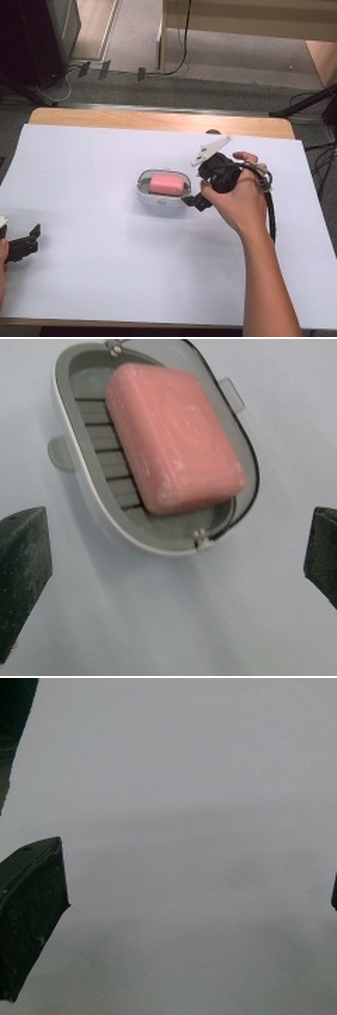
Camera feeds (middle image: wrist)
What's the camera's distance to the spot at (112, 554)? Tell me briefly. Maybe 18.1 centimetres.
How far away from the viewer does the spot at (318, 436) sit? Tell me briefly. About 21.6 centimetres from the camera.
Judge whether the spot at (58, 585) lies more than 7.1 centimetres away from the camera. Yes
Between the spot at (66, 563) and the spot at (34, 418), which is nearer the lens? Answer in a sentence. It looks like the spot at (66, 563) is nearer.
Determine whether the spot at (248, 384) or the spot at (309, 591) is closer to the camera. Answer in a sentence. That would be the spot at (309, 591).
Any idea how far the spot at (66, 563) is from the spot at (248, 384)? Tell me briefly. roughly 17.7 centimetres
